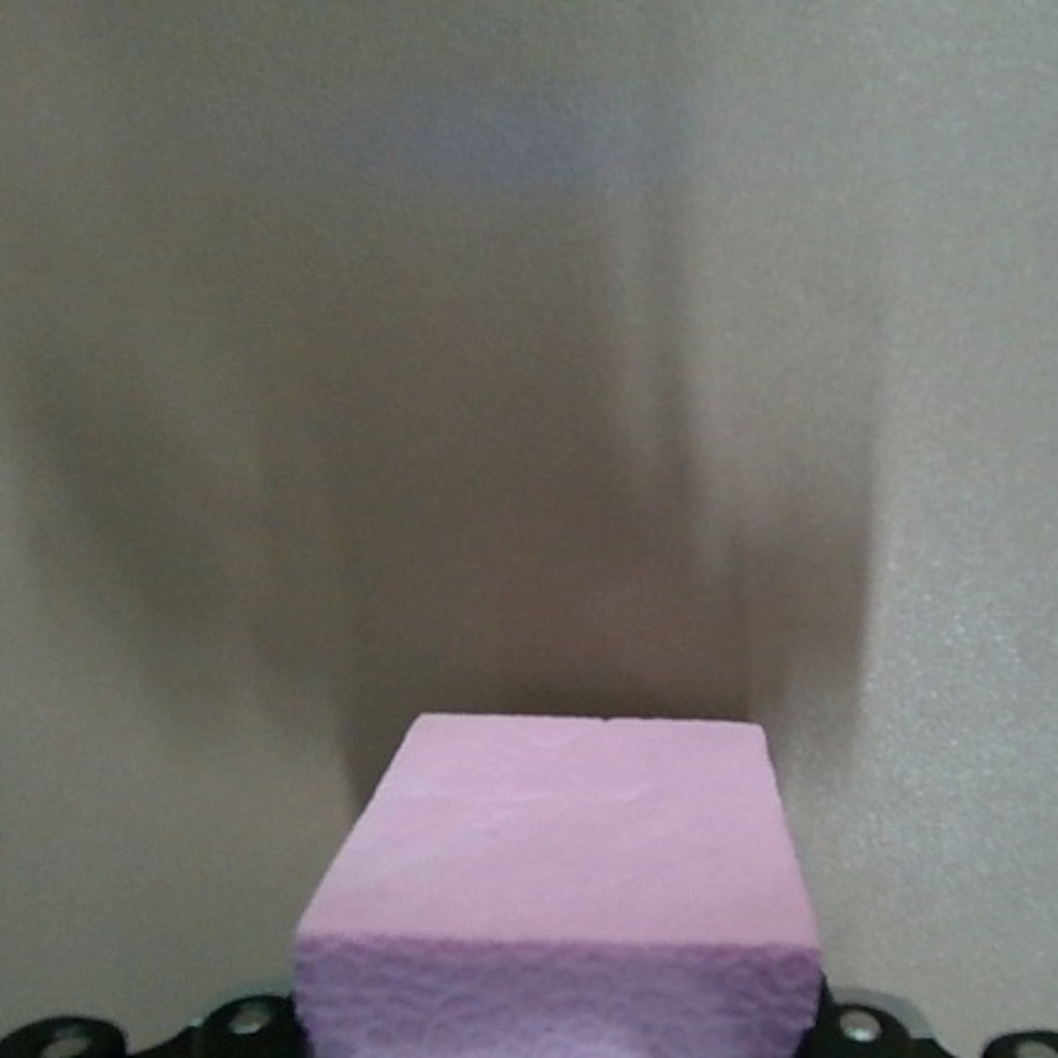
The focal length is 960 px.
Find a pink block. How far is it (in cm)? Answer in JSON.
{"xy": [559, 950], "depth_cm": 11.2}
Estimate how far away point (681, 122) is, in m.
0.14
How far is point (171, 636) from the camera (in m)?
0.17
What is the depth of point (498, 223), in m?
0.15
